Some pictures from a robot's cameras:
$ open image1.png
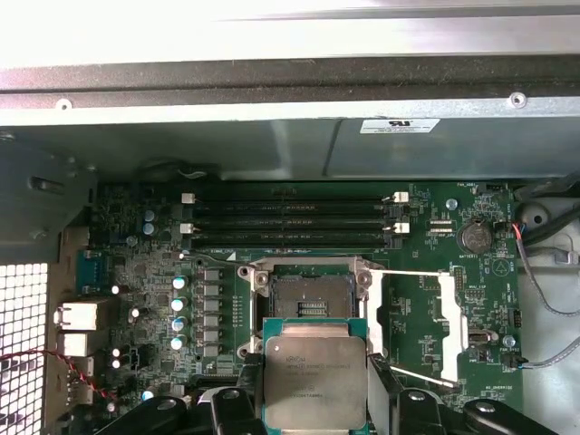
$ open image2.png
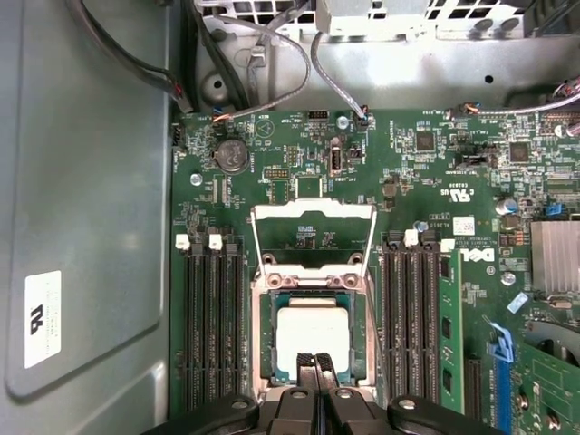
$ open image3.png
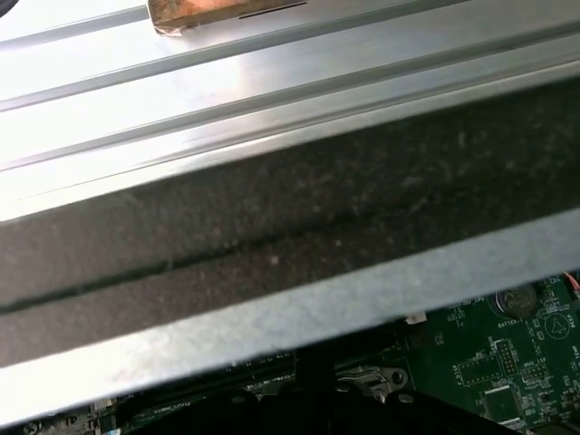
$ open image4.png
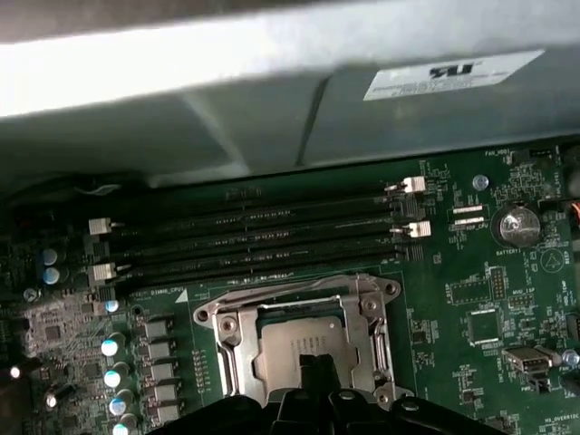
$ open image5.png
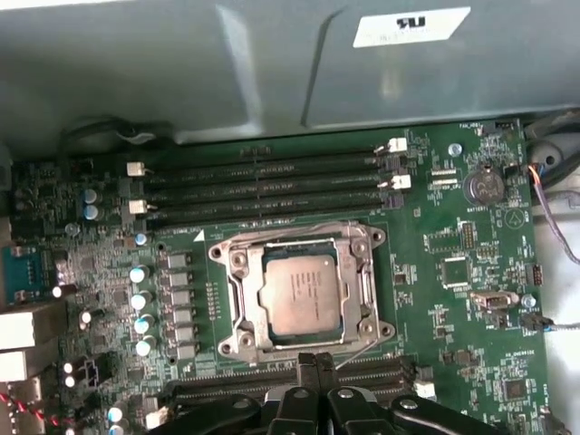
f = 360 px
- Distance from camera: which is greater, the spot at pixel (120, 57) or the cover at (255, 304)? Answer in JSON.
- {"result": "cover at (255, 304)"}
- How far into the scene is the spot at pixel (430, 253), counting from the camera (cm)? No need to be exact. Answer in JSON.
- {"result_cm": 21}
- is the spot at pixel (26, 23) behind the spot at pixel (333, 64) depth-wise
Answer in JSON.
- {"result": false}
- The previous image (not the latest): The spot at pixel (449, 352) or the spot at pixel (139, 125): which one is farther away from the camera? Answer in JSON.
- {"result": "spot at pixel (449, 352)"}
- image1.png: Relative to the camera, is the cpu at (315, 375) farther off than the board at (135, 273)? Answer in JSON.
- {"result": false}
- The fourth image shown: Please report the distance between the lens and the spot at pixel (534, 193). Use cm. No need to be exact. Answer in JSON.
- {"result_cm": 18}
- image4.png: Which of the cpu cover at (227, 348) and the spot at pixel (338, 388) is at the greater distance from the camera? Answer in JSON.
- {"result": "cpu cover at (227, 348)"}
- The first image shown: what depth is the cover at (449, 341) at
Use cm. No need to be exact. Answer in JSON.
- {"result_cm": 19}
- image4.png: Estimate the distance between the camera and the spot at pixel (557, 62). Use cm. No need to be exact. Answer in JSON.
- {"result_cm": 7}
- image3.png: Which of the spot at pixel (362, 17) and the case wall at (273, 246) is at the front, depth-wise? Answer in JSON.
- {"result": "case wall at (273, 246)"}
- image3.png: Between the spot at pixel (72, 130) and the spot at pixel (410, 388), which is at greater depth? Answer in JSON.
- {"result": "spot at pixel (72, 130)"}
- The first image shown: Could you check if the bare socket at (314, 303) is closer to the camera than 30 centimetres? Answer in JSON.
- {"result": true}
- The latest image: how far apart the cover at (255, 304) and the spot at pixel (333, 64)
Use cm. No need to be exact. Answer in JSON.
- {"result_cm": 13}
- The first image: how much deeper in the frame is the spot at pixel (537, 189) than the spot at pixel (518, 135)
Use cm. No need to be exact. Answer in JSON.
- {"result_cm": 7}
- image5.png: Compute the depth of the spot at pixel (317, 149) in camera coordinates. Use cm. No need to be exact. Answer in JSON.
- {"result_cm": 21}
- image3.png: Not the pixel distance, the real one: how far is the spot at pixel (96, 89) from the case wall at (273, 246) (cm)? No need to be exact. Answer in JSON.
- {"result_cm": 24}
